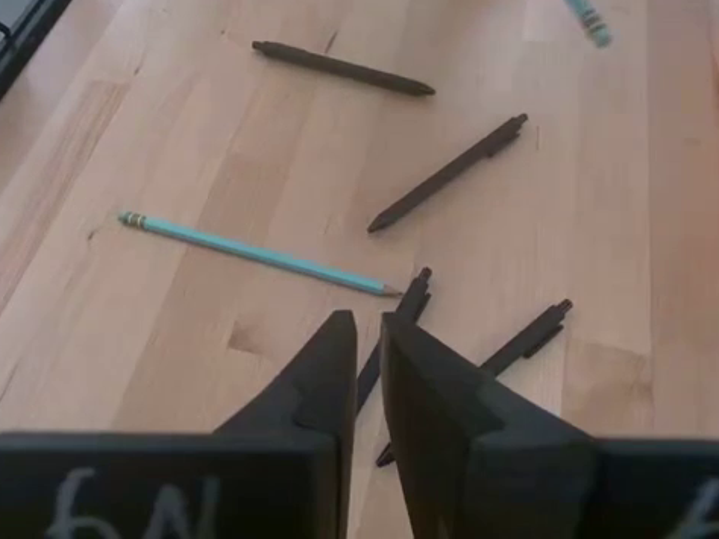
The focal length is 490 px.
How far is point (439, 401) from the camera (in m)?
0.07
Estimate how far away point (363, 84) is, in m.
0.37
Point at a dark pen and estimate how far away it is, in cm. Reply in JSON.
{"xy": [545, 328], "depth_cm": 28.1}
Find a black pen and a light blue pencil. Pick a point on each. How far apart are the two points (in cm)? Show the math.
Black pen: pixel (281, 52), depth ≈ 37.9 cm
Light blue pencil: pixel (267, 257), depth ≈ 30.5 cm
Offset in the image plane ≈ 16.0 cm
Depth offset = 37.9 - 30.5 = 7.4 cm
Total distance = sqrt(offset in the image plane^2 + depth offset^2) = sqrt(16.0^2 + 7.4^2) = 17.6 cm
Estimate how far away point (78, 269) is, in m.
0.31
